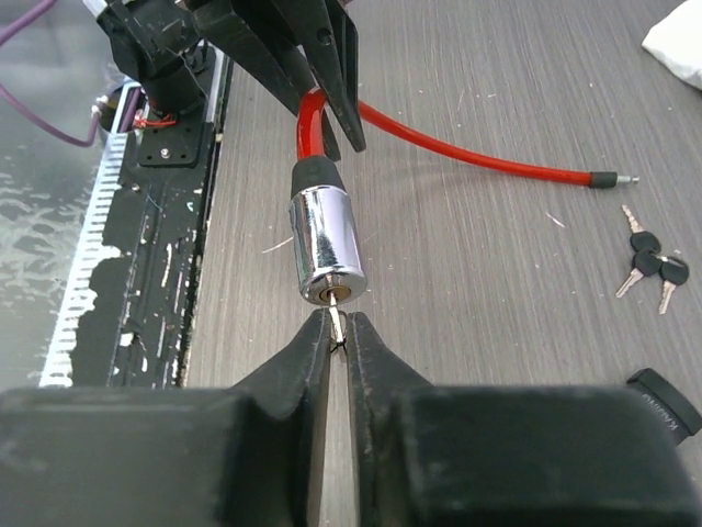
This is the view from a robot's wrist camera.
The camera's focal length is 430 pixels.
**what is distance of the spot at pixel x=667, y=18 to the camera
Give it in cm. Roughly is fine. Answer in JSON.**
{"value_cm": 54}

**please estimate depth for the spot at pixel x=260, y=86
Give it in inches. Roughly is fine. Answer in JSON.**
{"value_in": 22}

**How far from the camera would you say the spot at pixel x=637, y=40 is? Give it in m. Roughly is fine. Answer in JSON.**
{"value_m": 0.57}

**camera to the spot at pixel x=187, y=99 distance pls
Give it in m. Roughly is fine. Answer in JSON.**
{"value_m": 0.51}

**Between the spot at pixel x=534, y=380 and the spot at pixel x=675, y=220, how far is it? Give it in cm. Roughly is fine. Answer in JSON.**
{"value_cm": 24}

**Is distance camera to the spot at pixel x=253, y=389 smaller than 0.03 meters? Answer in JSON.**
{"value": false}

